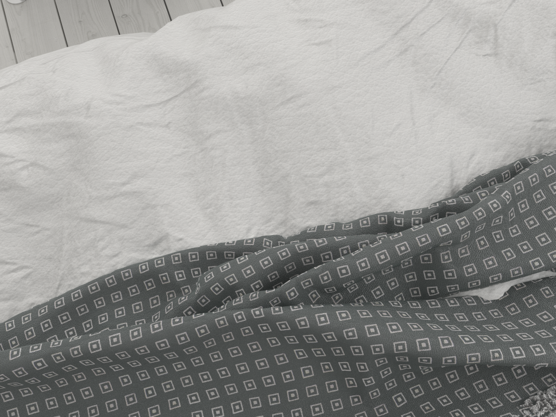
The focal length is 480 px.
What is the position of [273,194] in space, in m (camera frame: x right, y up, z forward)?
(-0.01, 0.02, 0.63)

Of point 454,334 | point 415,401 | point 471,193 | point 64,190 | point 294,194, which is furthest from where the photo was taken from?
point 64,190

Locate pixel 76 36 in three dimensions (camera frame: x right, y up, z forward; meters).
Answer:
(-0.55, 0.47, 1.31)

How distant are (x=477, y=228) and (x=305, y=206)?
20 cm

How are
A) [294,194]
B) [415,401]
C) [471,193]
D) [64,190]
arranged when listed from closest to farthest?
[415,401], [471,193], [294,194], [64,190]

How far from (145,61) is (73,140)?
155 mm

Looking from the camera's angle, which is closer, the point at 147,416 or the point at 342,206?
the point at 147,416

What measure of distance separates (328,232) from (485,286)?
19 centimetres

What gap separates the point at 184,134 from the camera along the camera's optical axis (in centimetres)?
67

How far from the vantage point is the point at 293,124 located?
63 centimetres

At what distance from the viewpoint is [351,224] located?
578 mm

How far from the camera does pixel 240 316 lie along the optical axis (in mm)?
509

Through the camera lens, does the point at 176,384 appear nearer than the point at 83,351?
No

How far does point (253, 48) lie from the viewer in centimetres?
68

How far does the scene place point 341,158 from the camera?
611 mm

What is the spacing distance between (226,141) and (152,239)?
0.16m

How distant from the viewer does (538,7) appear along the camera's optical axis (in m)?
0.66

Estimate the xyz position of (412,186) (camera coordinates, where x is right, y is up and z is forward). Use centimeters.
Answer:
(17, 3, 60)

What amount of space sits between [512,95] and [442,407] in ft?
1.35

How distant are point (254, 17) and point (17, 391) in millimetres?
574

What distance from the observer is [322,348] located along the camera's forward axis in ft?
1.67

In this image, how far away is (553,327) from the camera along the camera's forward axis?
1.68 ft
